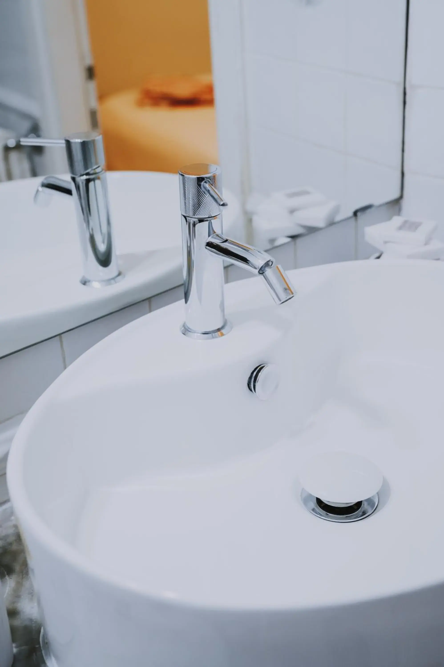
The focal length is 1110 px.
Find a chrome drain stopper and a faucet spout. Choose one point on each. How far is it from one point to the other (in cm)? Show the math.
Chrome drain stopper: pixel (340, 486), depth ≈ 91.3 cm
Faucet spout: pixel (254, 265), depth ≈ 90.9 cm
Gap in the image plane ≈ 19.6 cm
Depth gap = 91.3 - 90.9 = 0.4 cm
Distance = √(gap in the image plane² + depth gap²) = √(19.6² + 0.4²) = 19.6 cm
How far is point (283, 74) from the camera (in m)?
1.18
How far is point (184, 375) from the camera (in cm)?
94.2
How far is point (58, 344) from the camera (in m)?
1.01
